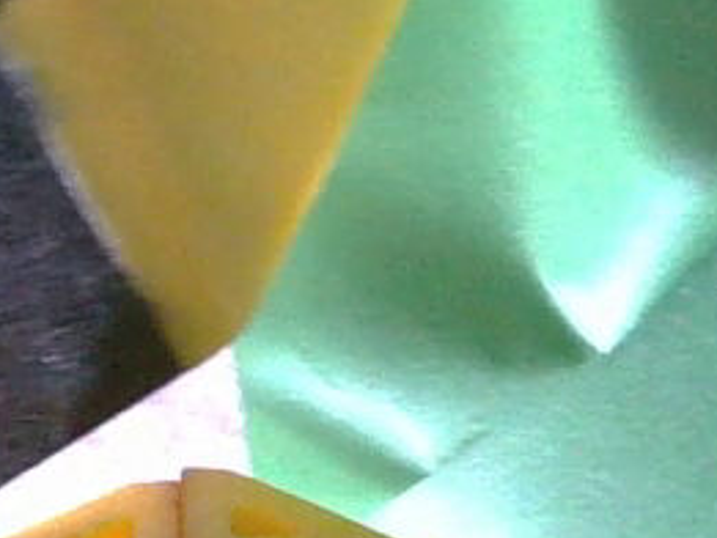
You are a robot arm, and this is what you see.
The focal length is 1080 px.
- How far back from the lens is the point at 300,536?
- 82 mm
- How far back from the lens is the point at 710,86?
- 71 mm
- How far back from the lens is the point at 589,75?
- 76 mm
